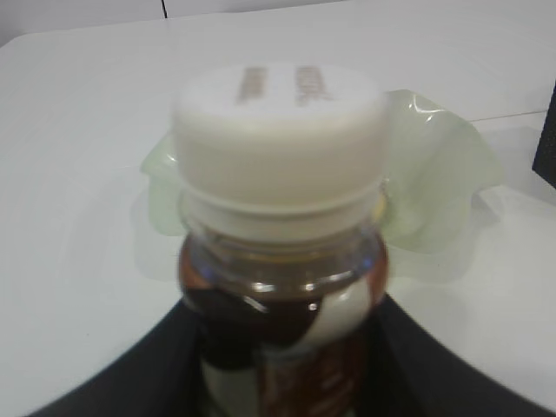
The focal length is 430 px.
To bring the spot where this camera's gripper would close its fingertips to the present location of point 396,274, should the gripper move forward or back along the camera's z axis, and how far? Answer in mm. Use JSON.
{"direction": "forward", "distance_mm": 137}

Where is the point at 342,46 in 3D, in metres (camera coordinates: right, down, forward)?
(0.097, -0.223, 0.648)

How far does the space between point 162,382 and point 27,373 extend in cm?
19.3

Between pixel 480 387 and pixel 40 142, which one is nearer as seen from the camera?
pixel 480 387

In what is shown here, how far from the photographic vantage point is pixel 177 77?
0.58 meters

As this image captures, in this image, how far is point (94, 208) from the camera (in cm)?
33.9

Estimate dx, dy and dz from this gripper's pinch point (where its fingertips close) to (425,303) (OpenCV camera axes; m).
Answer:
(0.079, 0.029, 0.117)

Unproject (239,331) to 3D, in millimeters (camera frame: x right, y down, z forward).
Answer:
(-7, 25, 79)

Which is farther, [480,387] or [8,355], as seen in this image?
[8,355]

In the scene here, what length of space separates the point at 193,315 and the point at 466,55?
586mm

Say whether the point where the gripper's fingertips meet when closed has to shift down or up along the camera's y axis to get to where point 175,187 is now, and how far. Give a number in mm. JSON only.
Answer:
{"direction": "up", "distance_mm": 36}

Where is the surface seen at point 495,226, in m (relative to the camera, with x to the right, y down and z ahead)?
(0.145, 0.021, 0.288)

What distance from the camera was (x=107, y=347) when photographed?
0.748 feet

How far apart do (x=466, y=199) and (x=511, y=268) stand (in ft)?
0.17

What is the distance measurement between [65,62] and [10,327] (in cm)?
54.7

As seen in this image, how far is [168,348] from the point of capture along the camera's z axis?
0.08 m

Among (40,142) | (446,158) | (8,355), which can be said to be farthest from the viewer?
(40,142)

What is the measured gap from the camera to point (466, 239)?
0.28 m

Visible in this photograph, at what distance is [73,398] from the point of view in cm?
6.6

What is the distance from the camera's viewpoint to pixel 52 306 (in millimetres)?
255

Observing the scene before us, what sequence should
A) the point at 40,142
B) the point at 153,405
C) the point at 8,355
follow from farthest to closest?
1. the point at 40,142
2. the point at 8,355
3. the point at 153,405

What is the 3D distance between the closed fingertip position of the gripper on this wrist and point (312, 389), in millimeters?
39

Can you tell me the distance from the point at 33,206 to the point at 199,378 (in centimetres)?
31.6

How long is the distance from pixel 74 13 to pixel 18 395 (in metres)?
0.84

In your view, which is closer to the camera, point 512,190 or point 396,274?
point 396,274

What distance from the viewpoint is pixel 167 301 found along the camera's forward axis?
252mm

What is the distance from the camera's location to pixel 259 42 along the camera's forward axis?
0.70 metres
